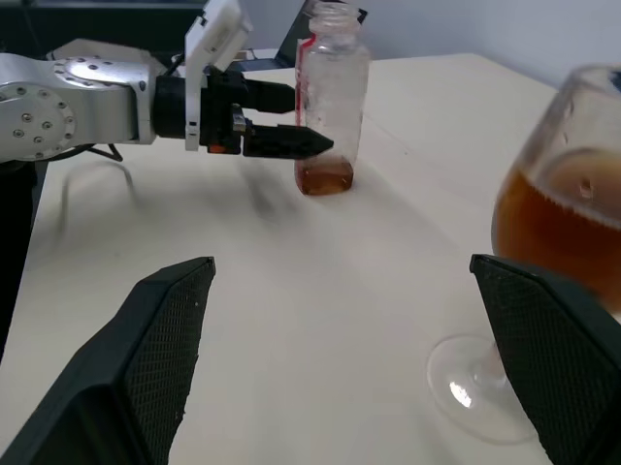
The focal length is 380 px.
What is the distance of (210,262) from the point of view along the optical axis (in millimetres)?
99

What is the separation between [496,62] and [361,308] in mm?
743

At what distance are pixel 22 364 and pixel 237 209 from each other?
0.672 feet

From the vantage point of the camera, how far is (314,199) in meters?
0.397

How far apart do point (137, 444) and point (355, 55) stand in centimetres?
32.1

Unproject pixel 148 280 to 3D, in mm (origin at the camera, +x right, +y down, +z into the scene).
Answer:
(-33, 10, 80)

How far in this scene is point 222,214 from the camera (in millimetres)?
367

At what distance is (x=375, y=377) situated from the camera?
0.243m

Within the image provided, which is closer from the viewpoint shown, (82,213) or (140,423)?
(140,423)

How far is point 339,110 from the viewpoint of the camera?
342 millimetres

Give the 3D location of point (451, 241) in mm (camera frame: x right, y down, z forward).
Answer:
(134, 10, 352)

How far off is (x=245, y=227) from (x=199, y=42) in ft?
0.514

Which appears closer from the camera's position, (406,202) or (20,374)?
(20,374)

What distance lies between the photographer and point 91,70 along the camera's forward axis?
286 mm

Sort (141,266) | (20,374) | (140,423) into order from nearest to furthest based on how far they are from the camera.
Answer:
1. (140,423)
2. (20,374)
3. (141,266)

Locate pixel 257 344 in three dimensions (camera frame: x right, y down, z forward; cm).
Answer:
(-3.2, 7.6, 25.8)

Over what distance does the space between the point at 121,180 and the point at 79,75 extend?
5.65 inches

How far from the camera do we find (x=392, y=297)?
29.6cm

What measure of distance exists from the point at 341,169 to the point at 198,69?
0.535ft

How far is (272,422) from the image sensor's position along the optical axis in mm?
218

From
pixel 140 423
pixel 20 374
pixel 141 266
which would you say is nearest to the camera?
pixel 140 423

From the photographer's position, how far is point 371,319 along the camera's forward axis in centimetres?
27.9

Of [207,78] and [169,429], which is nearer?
[169,429]
